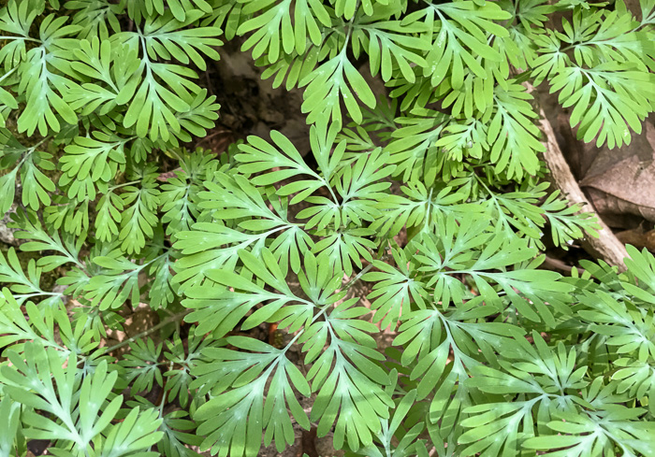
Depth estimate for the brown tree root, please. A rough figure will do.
around 24cm
